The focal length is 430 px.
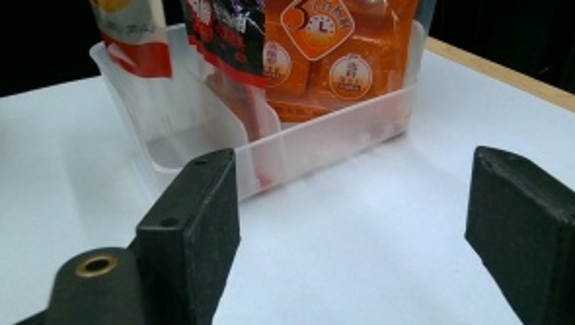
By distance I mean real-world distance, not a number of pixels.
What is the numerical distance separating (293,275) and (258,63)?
0.429 feet

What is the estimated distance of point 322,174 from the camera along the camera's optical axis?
33.2 cm

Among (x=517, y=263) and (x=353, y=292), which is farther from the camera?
(x=353, y=292)

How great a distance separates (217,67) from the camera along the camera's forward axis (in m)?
0.303

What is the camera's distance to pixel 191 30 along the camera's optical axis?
331 mm

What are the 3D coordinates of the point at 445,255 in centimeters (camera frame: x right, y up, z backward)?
(9.8, -5.8, -25.7)

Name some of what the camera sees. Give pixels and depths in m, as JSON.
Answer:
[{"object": "small dark red packet", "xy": [223, 22], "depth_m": 0.278}]

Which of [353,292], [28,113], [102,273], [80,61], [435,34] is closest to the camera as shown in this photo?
[102,273]

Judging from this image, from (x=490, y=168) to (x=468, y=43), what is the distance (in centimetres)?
171.1

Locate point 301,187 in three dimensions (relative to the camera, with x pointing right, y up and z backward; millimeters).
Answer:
(11, -19, -320)

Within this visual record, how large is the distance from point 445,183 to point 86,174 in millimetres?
282

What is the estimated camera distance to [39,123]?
422 millimetres

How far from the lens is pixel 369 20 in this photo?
1.079 feet

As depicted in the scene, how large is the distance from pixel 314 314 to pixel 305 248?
0.048 meters

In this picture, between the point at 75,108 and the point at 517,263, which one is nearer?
the point at 517,263

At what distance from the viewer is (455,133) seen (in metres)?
0.365

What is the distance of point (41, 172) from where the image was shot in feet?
1.174

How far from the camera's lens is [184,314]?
7.1cm
